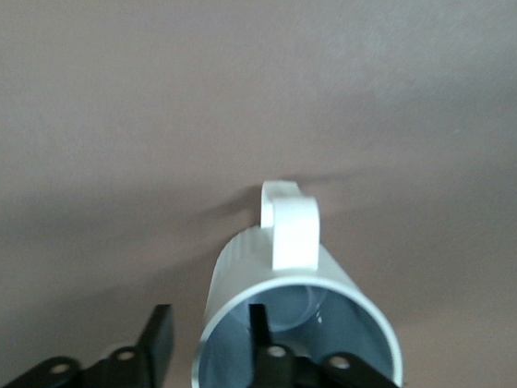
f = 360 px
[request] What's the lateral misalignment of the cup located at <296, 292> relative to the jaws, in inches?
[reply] 1.9 inches to the right to line up with the cup located at <296, 292>.
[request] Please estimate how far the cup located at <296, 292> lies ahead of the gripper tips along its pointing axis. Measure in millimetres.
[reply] That'd be 48 millimetres.
